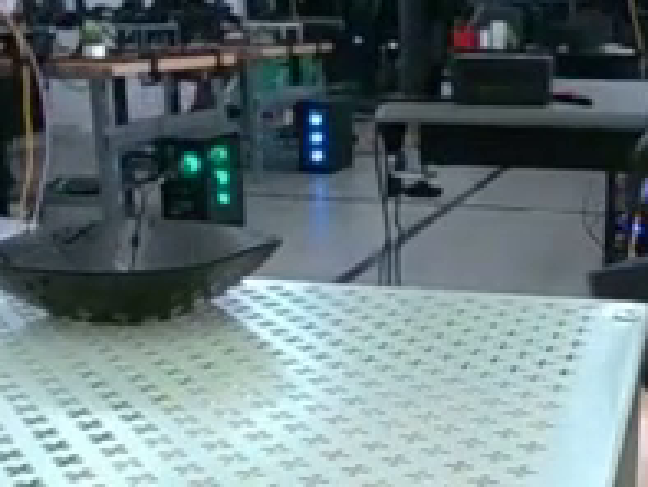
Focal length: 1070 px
Query: What margin of depth does the surface at (501, 159) have over the surface at (274, 445)? (in cm)
Result: 93.1 cm
Query: Distance of the surface at (564, 455) from the lens? (in cm)
Result: 26.2 cm
Query: From the camera's point of view, which is nearer: the surface at (508, 412) or the surface at (501, 93)?
Result: the surface at (508, 412)
Query: Give me the depth of the surface at (554, 442). (in cm)
Result: 27.2 cm
Query: Tell me the distance from the viewpoint to the surface at (495, 399). (in cm)
Result: 30.6 cm
Query: In three-dimensional space, how far apart are the surface at (554, 442) and the surface at (495, 399)? (in cm)
Result: 3.6 cm
